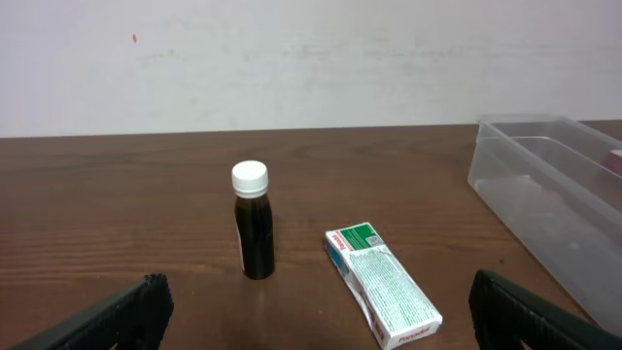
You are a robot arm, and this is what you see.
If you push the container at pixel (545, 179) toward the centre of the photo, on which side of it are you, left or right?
Right
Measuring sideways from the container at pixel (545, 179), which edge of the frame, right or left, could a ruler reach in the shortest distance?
Right
